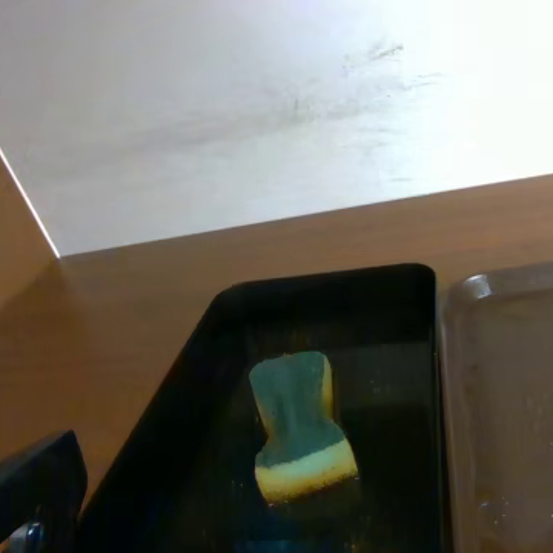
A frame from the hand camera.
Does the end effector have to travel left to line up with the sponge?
yep

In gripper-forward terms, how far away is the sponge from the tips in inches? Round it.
6 inches

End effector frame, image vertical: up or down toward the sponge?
down

